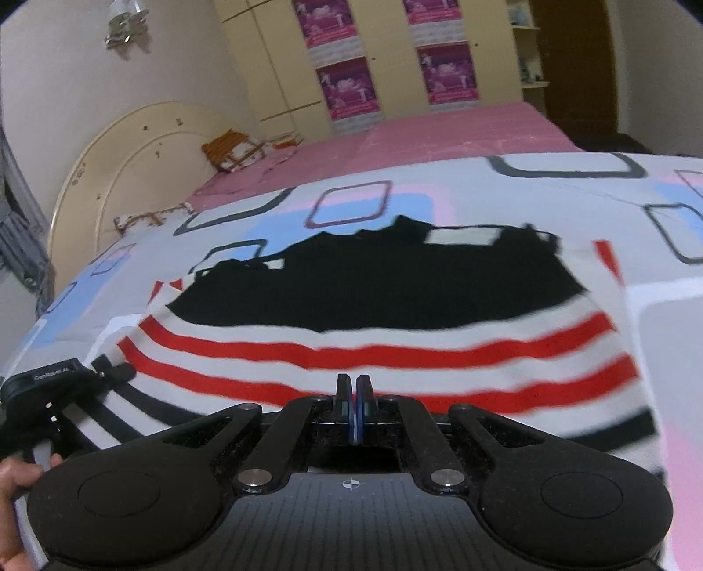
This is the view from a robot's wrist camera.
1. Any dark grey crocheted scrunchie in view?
No
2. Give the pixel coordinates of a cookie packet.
No cookie packet in this image
